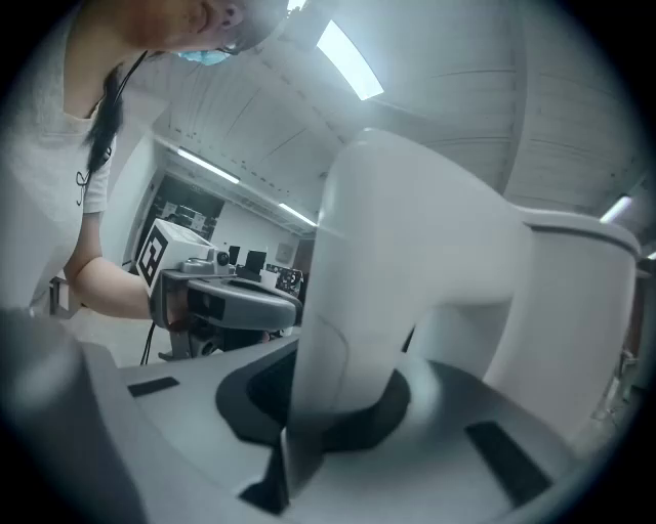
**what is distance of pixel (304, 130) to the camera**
1.742 m

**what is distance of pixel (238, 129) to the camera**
1.792 m

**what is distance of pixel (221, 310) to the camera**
0.111 m

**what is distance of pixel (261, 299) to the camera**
0.124 m

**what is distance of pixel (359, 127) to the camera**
1.539 m

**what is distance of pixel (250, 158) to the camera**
2.421 m

